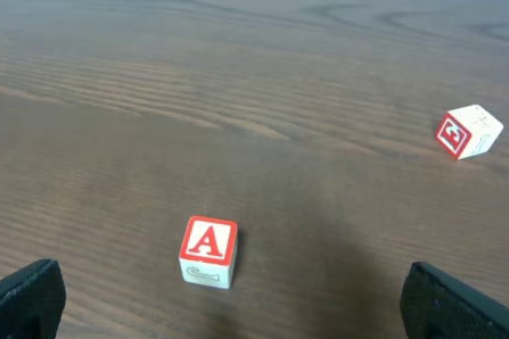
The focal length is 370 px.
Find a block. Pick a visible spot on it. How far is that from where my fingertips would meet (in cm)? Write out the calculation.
Where the fingertips would meet: at (225, 280), depth: about 9.5 cm
Block: at (207, 256), depth: about 21.3 cm
Ahead = object depth - fingertip depth = 21.3 - 9.5 = 11.8 cm
Right of the fingertips: about -1.1 cm
Down from the fingertips: about 2.8 cm
Distance = sqrt(ahead^2 + right^2 + down^2) = sqrt(11.8^2 + (-1.1)^2 + 2.8^2) = 12.2 cm
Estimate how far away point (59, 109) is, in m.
0.35
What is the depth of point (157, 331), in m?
0.21
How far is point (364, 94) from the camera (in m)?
0.36
